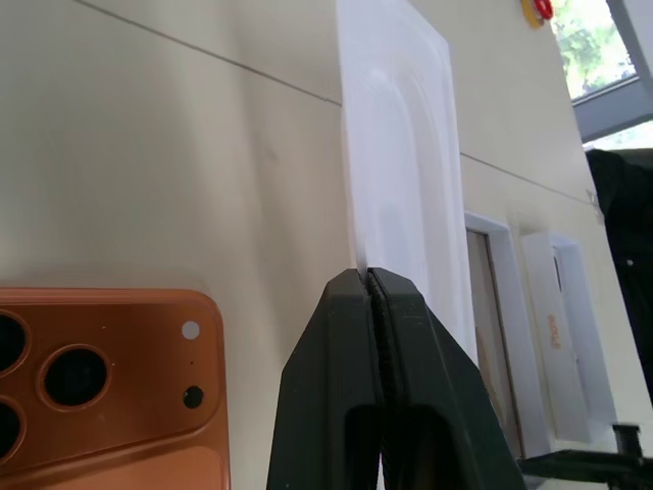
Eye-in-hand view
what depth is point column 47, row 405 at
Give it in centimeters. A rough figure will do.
10 centimeters

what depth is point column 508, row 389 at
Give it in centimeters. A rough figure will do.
30 centimeters

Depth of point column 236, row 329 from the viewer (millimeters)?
150 millimeters

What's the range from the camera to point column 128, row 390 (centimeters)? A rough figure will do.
12 centimeters

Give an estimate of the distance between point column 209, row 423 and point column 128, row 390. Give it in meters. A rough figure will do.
0.03 meters

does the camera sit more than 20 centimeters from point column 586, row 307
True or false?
true

